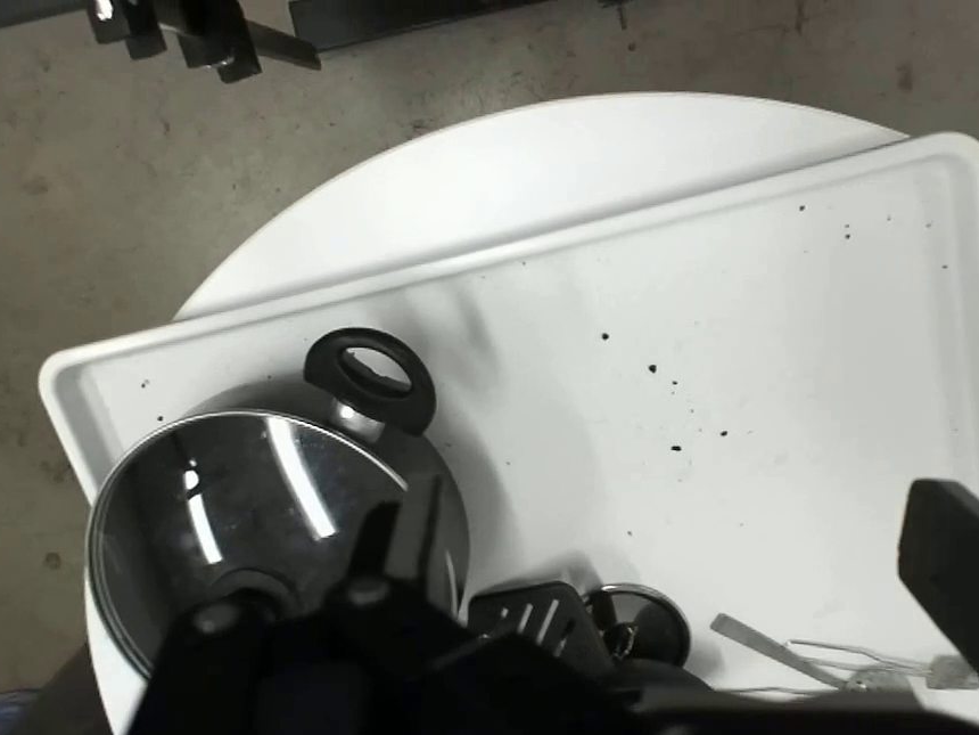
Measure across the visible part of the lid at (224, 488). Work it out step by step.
Real size: about 11.8 cm
Edges: (194, 416), (268, 593)
Apparent size = sqrt((268 - 194)^2 + (593 - 416)^2) = 192 px
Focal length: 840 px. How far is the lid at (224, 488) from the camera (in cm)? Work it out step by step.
Distance = focal length * real size / apparent size = 840 * 11.8 / 192 = 51.6 cm
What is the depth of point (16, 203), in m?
1.34
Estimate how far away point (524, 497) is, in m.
0.61
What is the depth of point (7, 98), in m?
1.29
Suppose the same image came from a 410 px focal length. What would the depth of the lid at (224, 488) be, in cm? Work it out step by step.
Distance = focal length * real size / apparent size = 410 * 11.8 / 192 = 25.2 cm
